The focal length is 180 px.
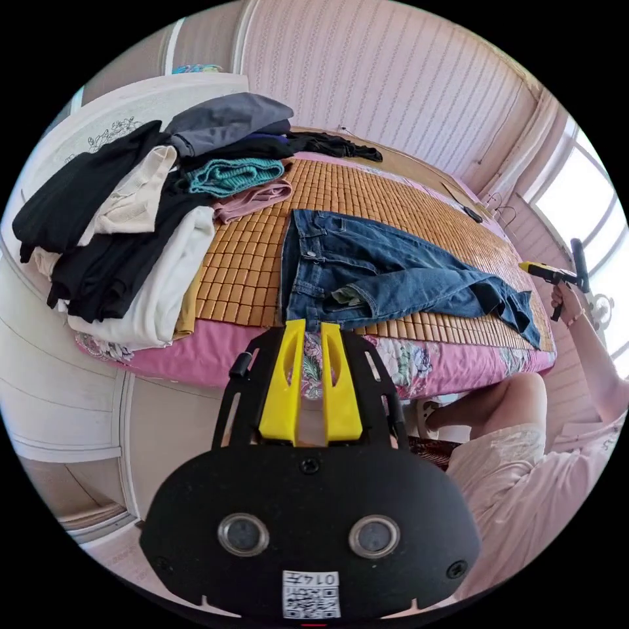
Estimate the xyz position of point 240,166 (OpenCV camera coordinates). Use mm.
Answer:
(-182, -369, 326)

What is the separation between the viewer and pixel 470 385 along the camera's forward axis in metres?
0.386

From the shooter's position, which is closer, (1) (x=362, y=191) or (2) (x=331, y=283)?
(2) (x=331, y=283)

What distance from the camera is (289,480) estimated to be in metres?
0.042

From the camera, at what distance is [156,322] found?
202 mm

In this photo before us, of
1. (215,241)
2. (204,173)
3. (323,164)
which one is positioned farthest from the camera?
(323,164)

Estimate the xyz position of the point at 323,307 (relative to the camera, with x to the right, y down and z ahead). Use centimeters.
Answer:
(1.2, -2.6, 34.5)

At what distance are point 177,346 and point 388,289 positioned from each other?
43.2 centimetres

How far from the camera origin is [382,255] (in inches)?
15.95

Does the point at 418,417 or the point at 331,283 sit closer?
the point at 331,283

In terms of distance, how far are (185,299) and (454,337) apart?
62.6cm

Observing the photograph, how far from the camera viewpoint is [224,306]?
339 millimetres

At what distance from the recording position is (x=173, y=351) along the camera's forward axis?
29.3 cm

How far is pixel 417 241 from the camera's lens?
1.704 ft

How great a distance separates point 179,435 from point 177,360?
688 millimetres

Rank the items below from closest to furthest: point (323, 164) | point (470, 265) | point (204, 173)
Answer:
point (204, 173)
point (470, 265)
point (323, 164)

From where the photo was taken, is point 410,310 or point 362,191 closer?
point 410,310

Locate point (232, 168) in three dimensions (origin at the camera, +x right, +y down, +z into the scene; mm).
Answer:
(-201, -364, 324)

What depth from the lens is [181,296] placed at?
247 millimetres

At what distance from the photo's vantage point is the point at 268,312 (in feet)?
1.135

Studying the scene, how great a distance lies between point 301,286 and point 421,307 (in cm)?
27.1

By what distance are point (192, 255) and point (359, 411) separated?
13.68 inches

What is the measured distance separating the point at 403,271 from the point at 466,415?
0.583 metres
